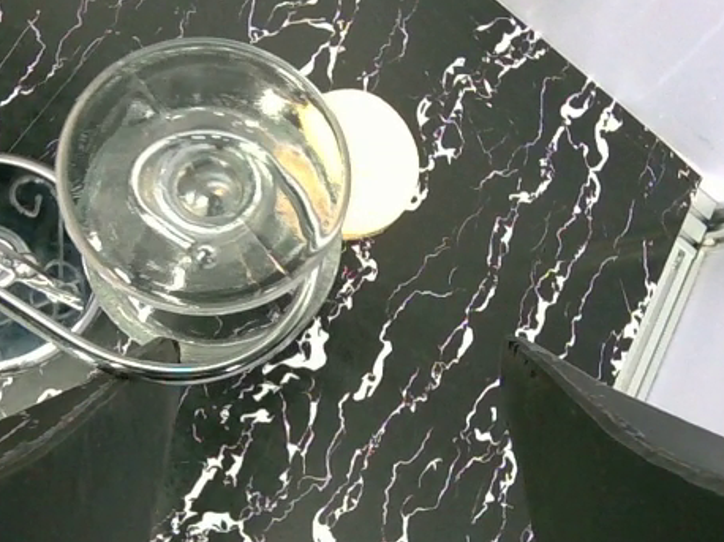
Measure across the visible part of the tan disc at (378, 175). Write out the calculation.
Real size: about 10.4 cm
Endpoints: (367, 92), (385, 228)
Apparent size = sqrt((385 - 367)^2 + (228 - 92)^2) = 137 px
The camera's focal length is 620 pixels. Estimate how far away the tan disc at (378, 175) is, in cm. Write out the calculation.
Depth = focal length * real size / apparent size = 620 * 10.4 / 137 = 47.1 cm
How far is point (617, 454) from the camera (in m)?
0.086
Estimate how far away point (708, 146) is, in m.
0.583
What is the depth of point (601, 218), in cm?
57.2
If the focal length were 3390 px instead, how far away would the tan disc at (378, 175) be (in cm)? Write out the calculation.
Depth = focal length * real size / apparent size = 3390 * 10.4 / 137 = 257.3 cm
